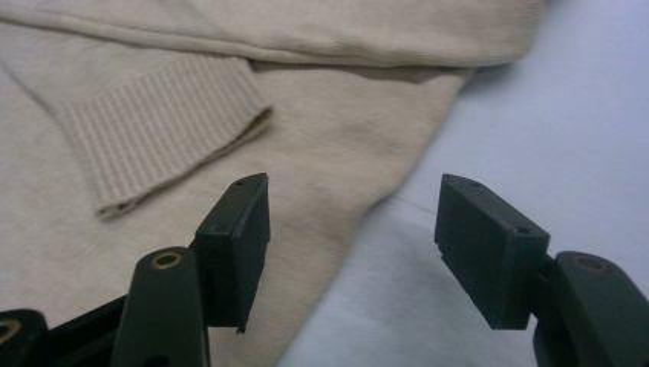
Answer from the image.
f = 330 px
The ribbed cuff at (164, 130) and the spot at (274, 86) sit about 5 cm from each other.
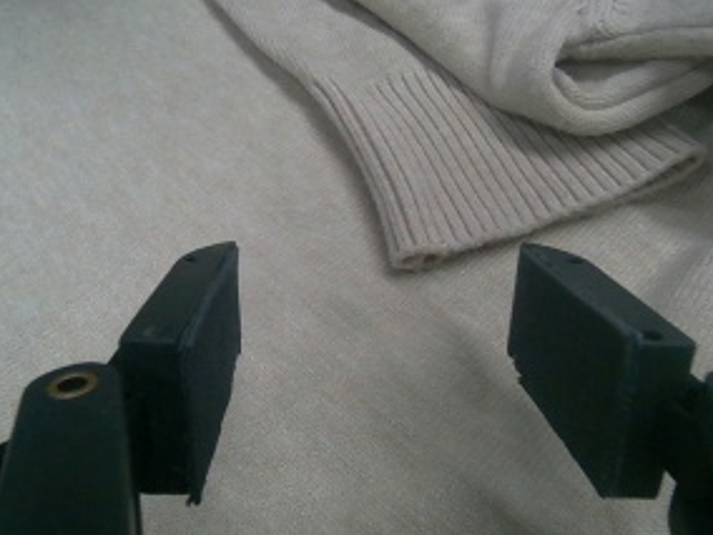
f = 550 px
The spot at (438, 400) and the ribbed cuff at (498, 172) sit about 6 cm from each other.
